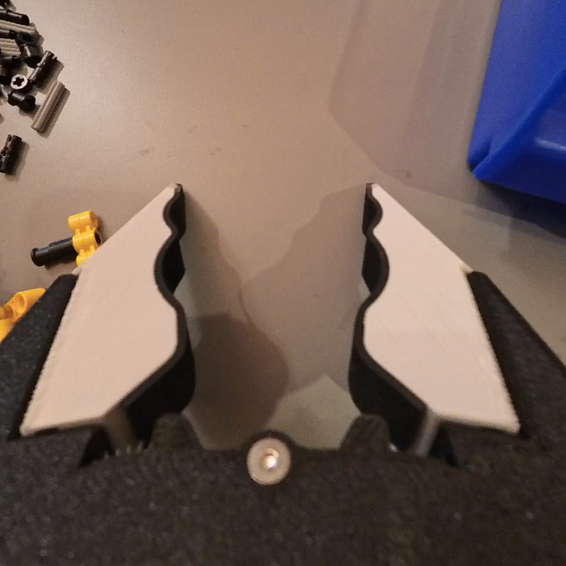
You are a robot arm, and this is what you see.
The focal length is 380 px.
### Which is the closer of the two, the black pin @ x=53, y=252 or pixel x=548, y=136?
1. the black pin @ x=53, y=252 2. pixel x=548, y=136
2

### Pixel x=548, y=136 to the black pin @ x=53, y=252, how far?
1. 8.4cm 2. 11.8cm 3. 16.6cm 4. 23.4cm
3

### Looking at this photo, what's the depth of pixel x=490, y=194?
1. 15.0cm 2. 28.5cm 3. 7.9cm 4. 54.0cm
1

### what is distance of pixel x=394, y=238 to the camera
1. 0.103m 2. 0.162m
1

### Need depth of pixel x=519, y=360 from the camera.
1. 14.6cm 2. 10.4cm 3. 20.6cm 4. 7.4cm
4

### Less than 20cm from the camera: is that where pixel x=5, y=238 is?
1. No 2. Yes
2

